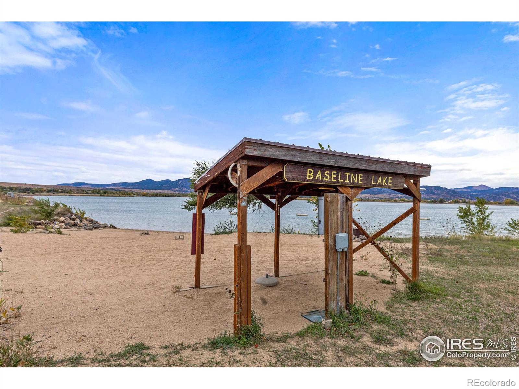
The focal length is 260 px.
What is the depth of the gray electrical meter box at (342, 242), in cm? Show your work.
Edge pixels: (341, 232), (341, 251)
Actual span ≈ 33.3 cm
Span in pixels = 251 - 232 = 19 px
Depth = focal length * actual span / span in pixels = 260 * 33.3 / 19 = 455.7 cm
